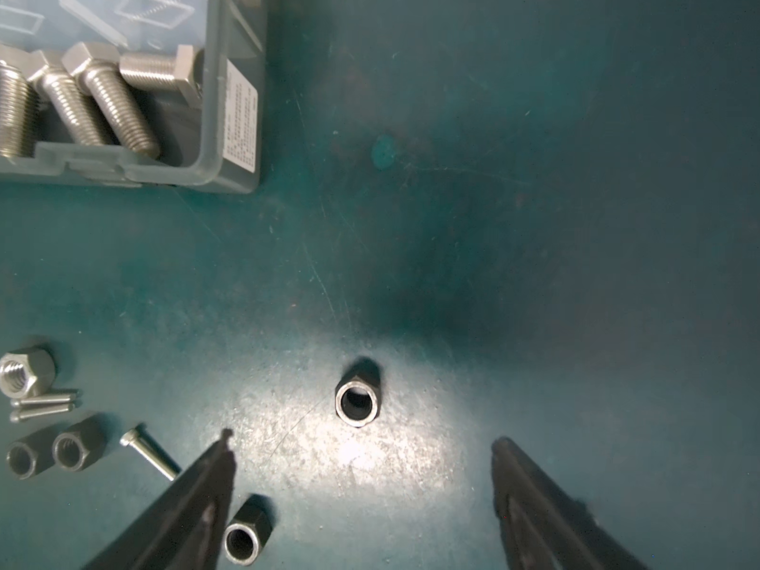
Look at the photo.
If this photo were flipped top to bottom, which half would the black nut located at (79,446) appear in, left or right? left
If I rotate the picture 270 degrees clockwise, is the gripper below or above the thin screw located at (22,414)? above
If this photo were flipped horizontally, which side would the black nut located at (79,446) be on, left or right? right
